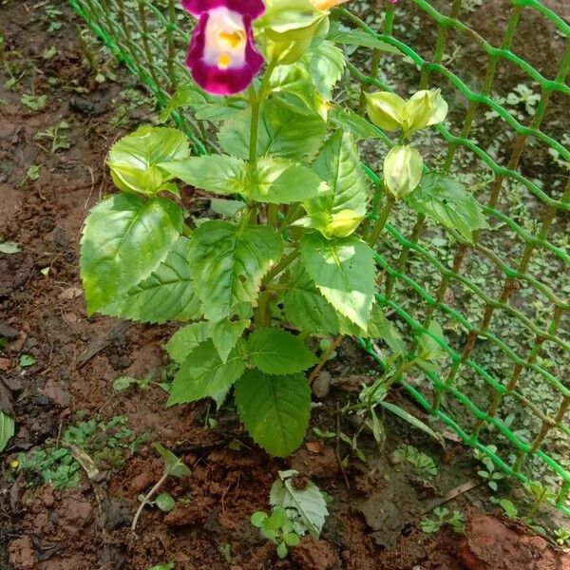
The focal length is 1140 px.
What's the depth to the flower petal at (221, 62)?
A. 411 mm
B. 1648 mm
C. 823 mm
-> A. 411 mm
What's the depth to the point at (123, 119)?
A. 1051 mm
B. 1559 mm
C. 708 mm
D. 477 mm
-> C. 708 mm
What's the depth to the green seed pod at (403, 170)?
A. 237 mm
B. 458 mm
C. 885 mm
-> B. 458 mm
What's the depth to the point at (142, 431)?
A. 871 mm
B. 572 mm
-> B. 572 mm
What's the depth to the large green leaf at (125, 244)?
A. 114 mm
B. 437 mm
C. 59 mm
D. 224 mm
-> B. 437 mm
What's the depth to the green stem at (381, 221)?
A. 331 mm
B. 157 mm
C. 228 mm
D. 480 mm
-> D. 480 mm
Which is nearer in depth, the point at (186, 474) or the point at (62, 208)?
A. the point at (186, 474)
B. the point at (62, 208)
-> A. the point at (186, 474)
